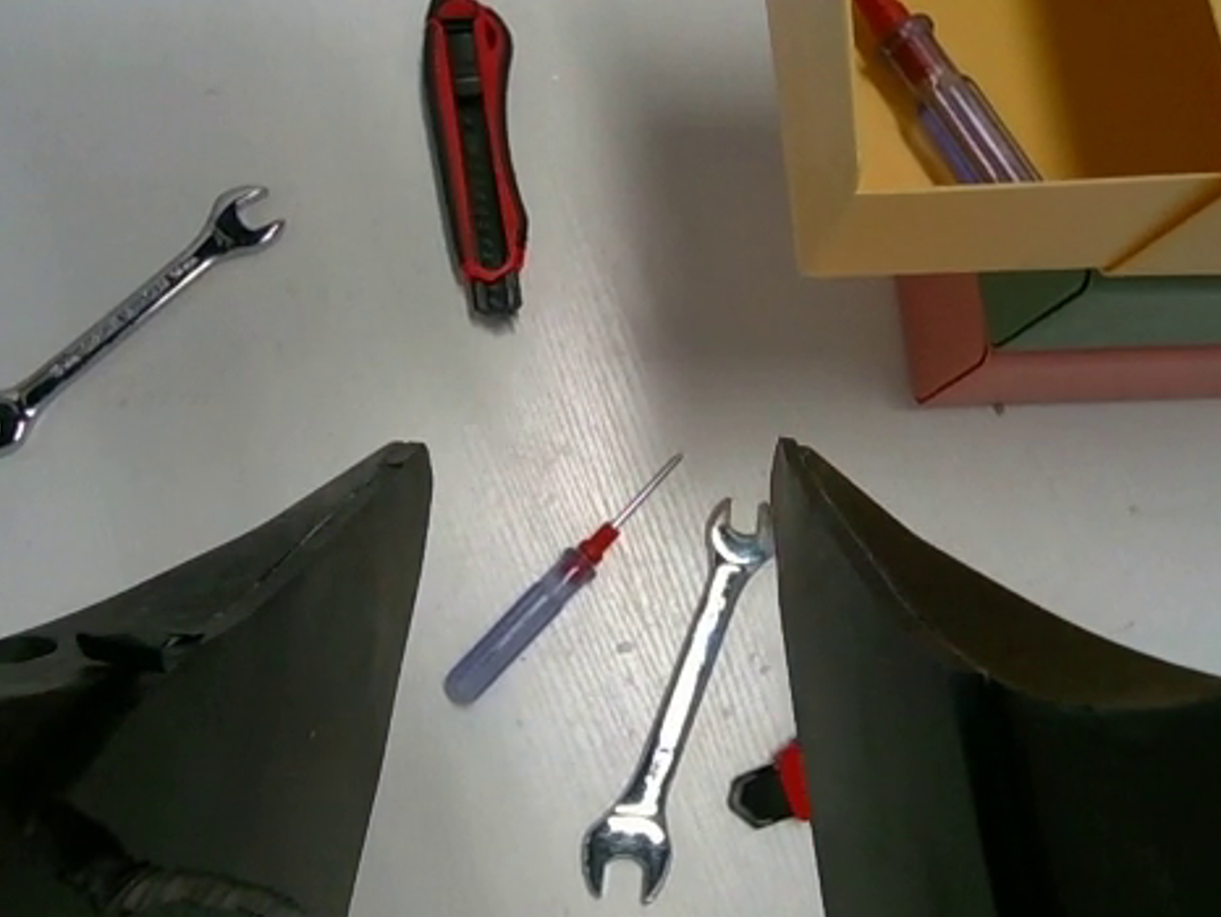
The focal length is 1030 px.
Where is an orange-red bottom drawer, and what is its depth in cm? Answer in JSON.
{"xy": [960, 368], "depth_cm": 40.4}
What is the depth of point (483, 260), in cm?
42.9
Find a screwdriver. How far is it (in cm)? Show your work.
Location: (569, 575)
Edges: (450, 699), (682, 454)
Apparent size = √((682 − 450)² + (699 − 454)²) = 337 px
Physical size ≈ 13.1 cm
Depth = focal length × physical size / apparent size = 1030 × 13.1 / 337 = 40.0 cm
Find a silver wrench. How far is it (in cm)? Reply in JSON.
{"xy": [226, 237], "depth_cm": 42.6}
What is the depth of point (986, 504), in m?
0.441
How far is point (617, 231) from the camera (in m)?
0.457
